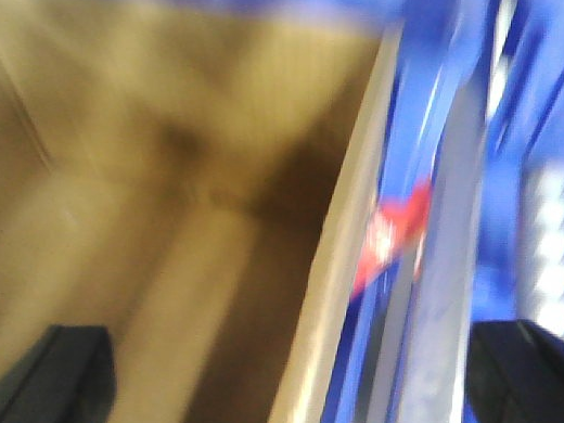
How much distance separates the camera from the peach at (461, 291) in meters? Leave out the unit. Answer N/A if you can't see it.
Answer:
N/A
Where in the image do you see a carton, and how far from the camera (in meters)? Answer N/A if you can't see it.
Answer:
(130, 208), 0.451 m
